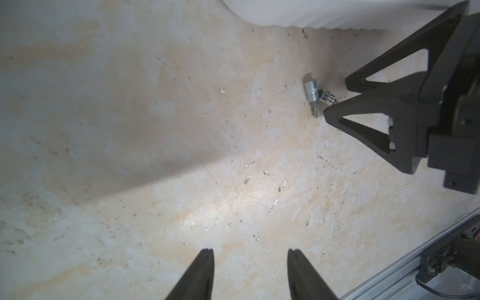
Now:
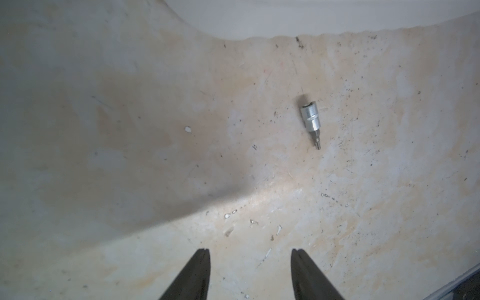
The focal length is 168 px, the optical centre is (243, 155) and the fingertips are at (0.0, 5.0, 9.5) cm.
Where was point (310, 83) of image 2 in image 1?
[311, 65]
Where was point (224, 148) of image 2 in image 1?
[247, 109]
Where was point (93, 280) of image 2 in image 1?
[141, 210]
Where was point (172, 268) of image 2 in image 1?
[202, 205]
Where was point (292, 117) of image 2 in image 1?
[297, 90]
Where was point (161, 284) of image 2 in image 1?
[192, 220]
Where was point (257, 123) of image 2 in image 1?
[272, 92]
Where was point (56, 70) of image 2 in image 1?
[135, 35]
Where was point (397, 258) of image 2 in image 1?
[375, 219]
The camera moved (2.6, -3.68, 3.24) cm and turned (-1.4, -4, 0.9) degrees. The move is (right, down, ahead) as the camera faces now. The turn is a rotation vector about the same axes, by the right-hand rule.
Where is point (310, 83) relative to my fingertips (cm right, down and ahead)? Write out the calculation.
Match in image 1: (311, 65)
Lens distortion: small, but non-square pixels can throw off triangulation
Depth ≈ 11.8 cm
Right of the camera ≈ 4.7 cm
Down from the camera ≈ -4.7 cm
From the fingertips = (right, down, depth) - fingertips = (4.7, -4.7, 11.8) - (0.0, 5.0, 9.5) = (4.7, -9.7, 2.3) cm
Between the fingers? no
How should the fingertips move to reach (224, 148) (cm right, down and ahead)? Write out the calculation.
Match in image 1: (247, 109)
Lens distortion: small, but non-square pixels can throw off triangulation
Depth ≈ 11.2 cm
Right of the camera = (x - centre x) × depth / focal length = (224 - 243) × 11.2 / 168 = -1.3 cm
Down from the camera = (y - centre y) × depth / focal length = (148 - 155) × 11.2 / 168 = -0.5 cm
From the fingertips = (right, down, depth) - fingertips = (-1.3, -0.5, 11.2) - (0.0, 5.0, 9.5) = (-1.3, -5.5, 1.7) cm
Between the fingers? no
